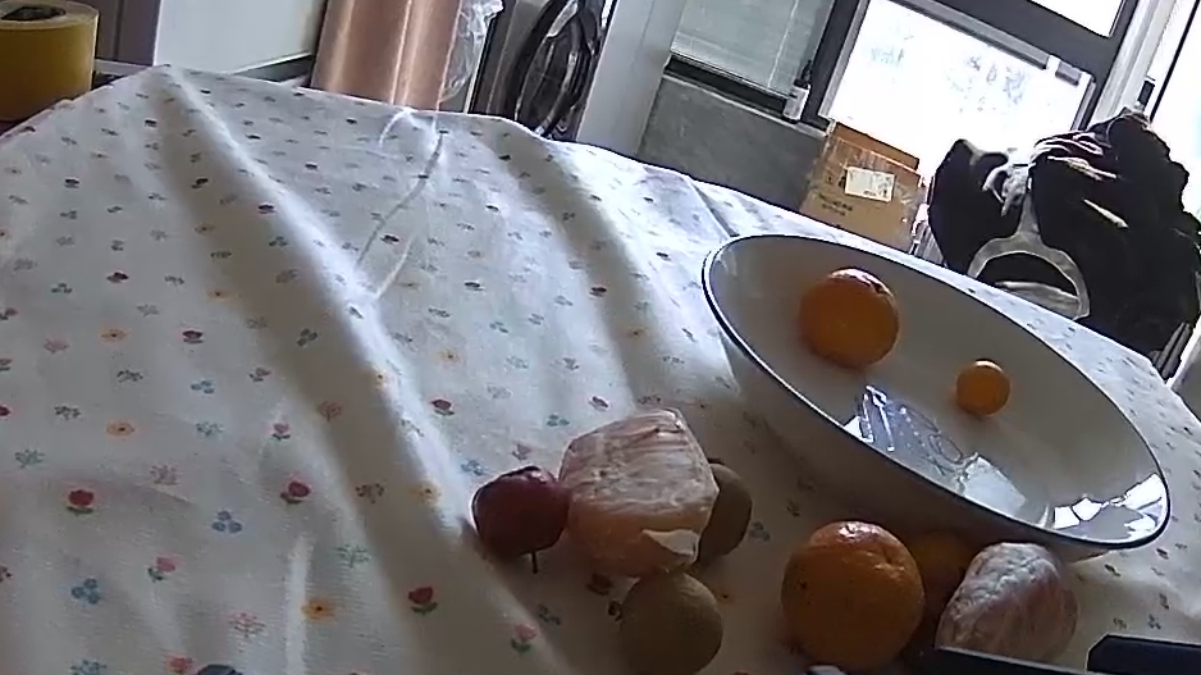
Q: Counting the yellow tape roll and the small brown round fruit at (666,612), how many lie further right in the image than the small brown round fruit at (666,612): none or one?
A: None.
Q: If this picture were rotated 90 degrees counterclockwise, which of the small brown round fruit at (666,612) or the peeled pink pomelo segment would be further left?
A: The peeled pink pomelo segment.
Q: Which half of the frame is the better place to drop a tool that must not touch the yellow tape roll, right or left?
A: Right.
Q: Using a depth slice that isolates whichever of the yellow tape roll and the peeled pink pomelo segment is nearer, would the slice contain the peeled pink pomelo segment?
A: Yes.
